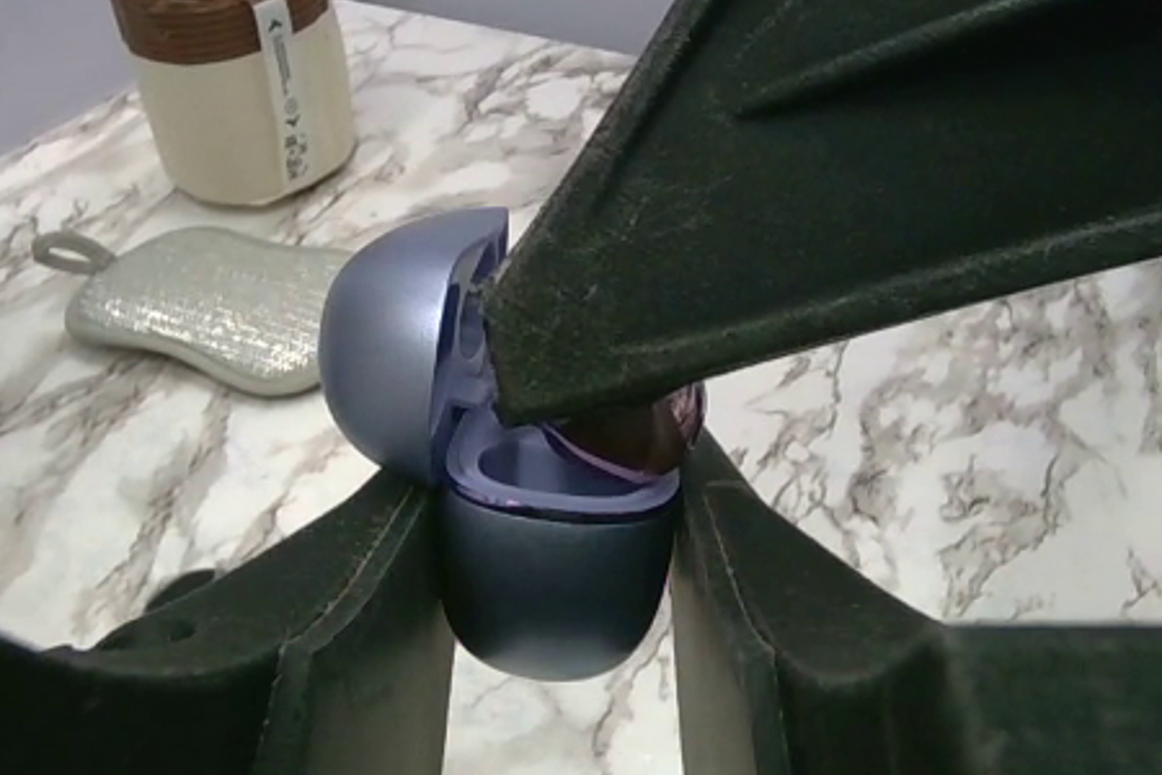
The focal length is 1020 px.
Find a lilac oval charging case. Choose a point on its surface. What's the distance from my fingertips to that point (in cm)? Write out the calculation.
Where the fingertips would meet: pixel (565, 450), depth: about 14.9 cm
Lilac oval charging case: pixel (553, 541), depth: about 10.4 cm
Ahead = object depth - fingertip depth = 10.4 - 14.9 = -4.5 cm
Right of the fingertips: about 0.1 cm
Down from the fingertips: about 0.4 cm
Total distance = sqrt(ahead^2 + right^2 + down^2) = sqrt((-4.5)^2 + 0.1^2 + 0.4^2) = 4.5 cm
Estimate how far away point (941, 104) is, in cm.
9.4
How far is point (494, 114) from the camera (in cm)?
62.2
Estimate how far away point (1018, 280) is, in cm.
9.1
